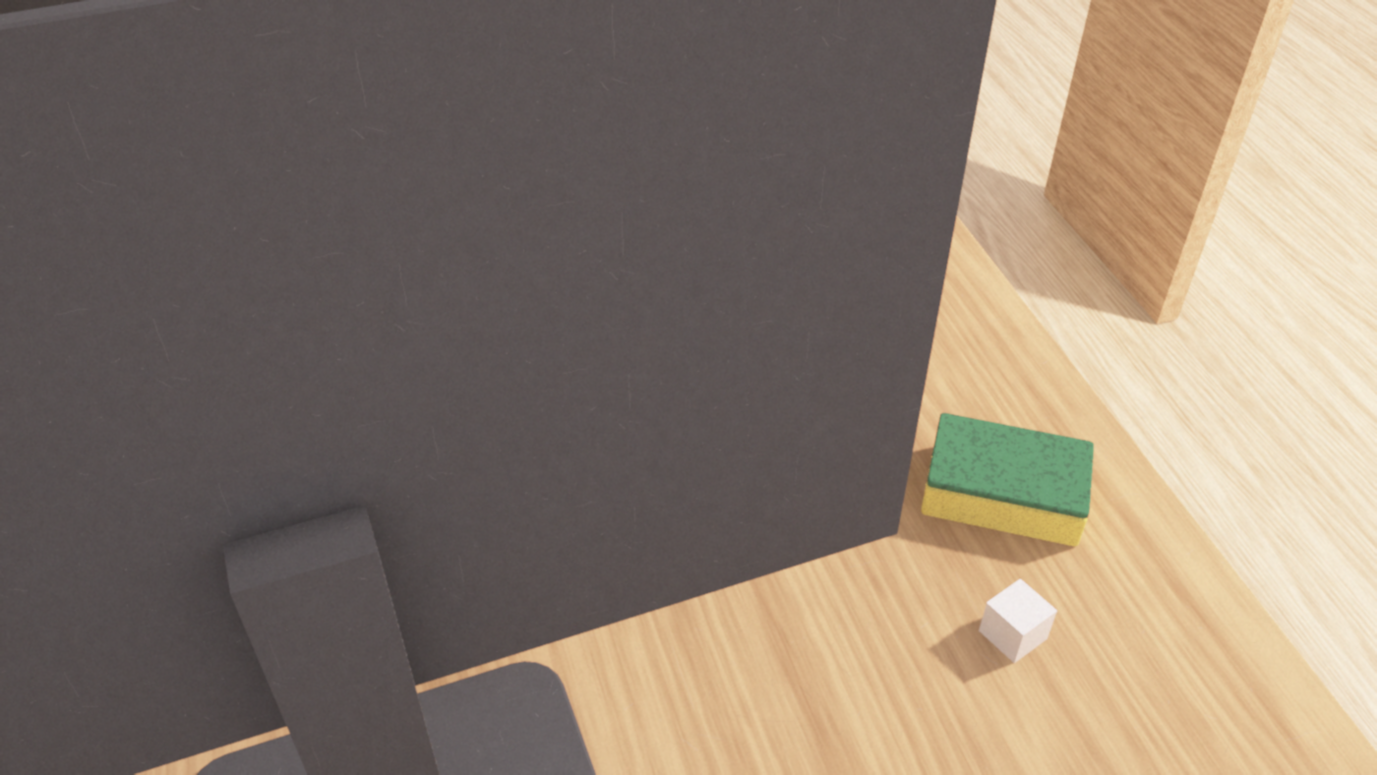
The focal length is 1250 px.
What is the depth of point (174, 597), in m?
0.493
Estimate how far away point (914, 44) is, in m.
0.445
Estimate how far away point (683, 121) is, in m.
0.430
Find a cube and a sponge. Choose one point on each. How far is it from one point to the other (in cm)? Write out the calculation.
Cube: at (1017, 621), depth ≈ 75.6 cm
Sponge: at (1010, 479), depth ≈ 83.1 cm
Offset in the image plane ≈ 8.2 cm
Depth offset = 83.1 - 75.6 = 7.5 cm
Total distance = √(offset in the image plane² + depth offset²) = √(8.2² + 7.5²) = 11.1 cm
